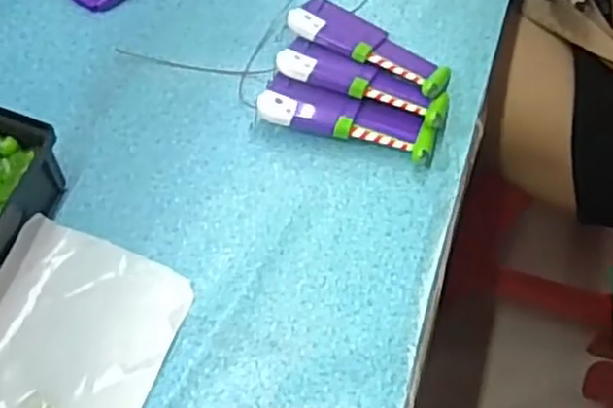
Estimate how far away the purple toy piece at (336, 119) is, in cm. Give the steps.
Edges: (258, 95), (435, 146)
Real size ≈ 12.6 cm
Apparent size = sqrt((435 - 258)^2 + (146 - 95)^2) = 184 px
Focal length ≈ 710 px
Distance = focal length * real size / apparent size = 710 * 12.6 / 184 = 48.6 cm
